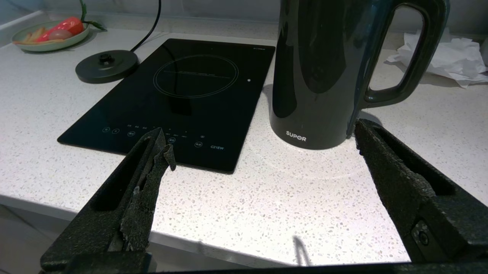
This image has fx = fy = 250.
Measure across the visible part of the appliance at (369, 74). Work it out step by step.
Real span: about 18.1 cm
Edge pixels: (274, 74), (422, 74)
Span in the image = 422 - 274 = 148 px
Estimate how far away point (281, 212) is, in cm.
31.2
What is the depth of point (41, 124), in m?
0.45
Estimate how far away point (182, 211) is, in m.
0.32
